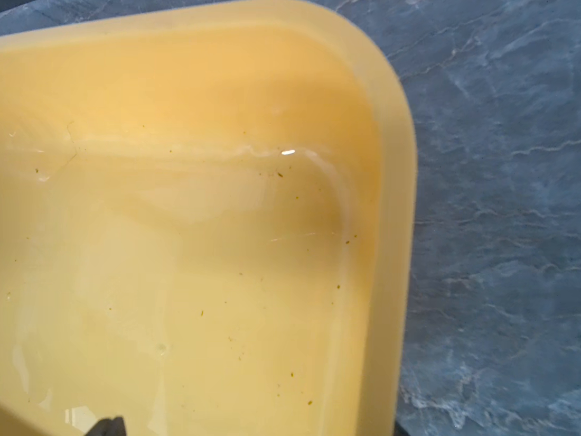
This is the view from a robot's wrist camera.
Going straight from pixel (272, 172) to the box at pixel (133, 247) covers 0.088 metres.
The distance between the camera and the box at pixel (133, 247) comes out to 0.187 metres.
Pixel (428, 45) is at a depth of 0.169 metres.
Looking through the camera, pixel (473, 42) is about 0.164 metres away.
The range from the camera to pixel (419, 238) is 0.156 metres.
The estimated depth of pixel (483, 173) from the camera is 0.152 metres.
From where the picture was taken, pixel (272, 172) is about 0.171 metres away.
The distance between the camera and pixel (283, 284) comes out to 0.162 metres.
